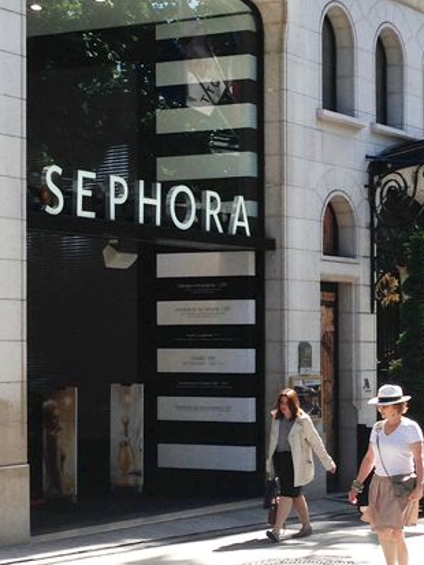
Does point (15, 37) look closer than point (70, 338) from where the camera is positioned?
Yes

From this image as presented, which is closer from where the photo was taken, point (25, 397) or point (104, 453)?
point (25, 397)

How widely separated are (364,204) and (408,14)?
342 cm

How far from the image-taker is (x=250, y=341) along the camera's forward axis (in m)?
21.1

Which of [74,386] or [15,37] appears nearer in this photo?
[15,37]

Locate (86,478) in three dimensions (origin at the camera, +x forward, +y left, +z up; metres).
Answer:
(22.71, 1.76, -2.76)

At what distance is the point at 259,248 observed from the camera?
68.4 feet

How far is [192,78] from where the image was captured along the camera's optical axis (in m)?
20.9

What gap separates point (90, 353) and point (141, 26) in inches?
200

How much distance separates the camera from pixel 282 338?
2097 centimetres

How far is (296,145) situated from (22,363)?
649 cm

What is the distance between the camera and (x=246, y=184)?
20.9 meters

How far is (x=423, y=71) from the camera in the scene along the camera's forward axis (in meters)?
25.4

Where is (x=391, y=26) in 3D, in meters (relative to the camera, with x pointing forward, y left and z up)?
(23.96, -2.72, 3.87)

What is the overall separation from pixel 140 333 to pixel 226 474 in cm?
235

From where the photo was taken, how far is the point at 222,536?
17269mm

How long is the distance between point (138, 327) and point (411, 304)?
3.77 m

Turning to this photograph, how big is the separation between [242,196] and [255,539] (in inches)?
215

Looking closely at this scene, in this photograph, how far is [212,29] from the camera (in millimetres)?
20926

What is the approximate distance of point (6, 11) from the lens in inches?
630

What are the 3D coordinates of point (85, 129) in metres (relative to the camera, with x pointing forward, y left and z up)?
(19.36, 1.53, 1.86)
